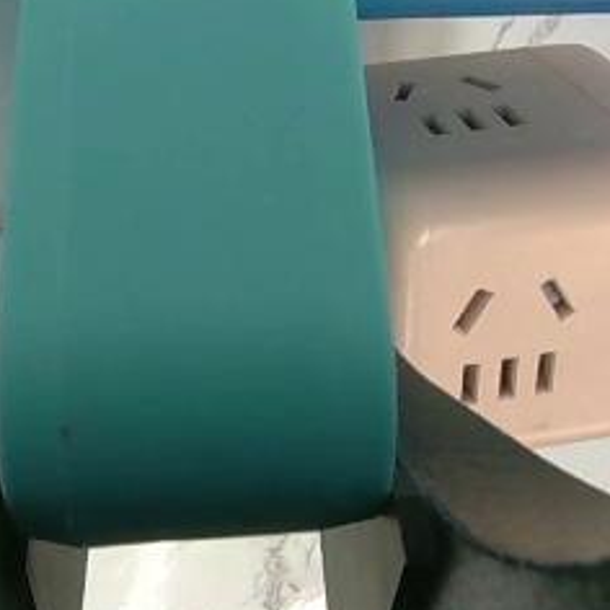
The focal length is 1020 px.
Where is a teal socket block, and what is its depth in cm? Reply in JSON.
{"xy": [197, 381], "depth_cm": 8.1}
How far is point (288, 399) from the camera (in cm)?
8.1
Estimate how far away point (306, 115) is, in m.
0.09
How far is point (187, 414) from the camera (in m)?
0.08
